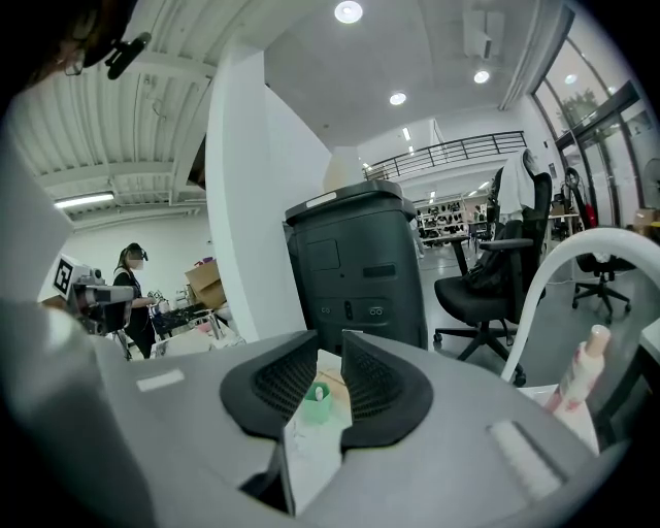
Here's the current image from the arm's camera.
| the surface at (421,156) depth (from camera) | 4.39 metres |
| the surface at (227,304) or the surface at (315,190) farther away | The surface at (315,190) |
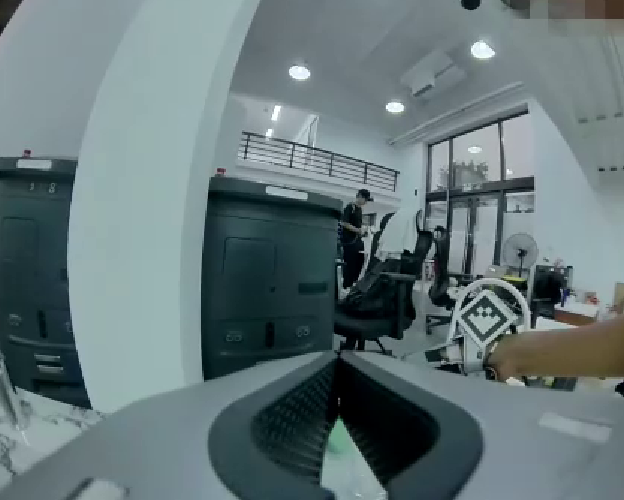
| the surface at (370,276) depth (from camera) | 1.43 metres |
| the surface at (373,114) or the surface at (392,304) farther away | The surface at (373,114) |
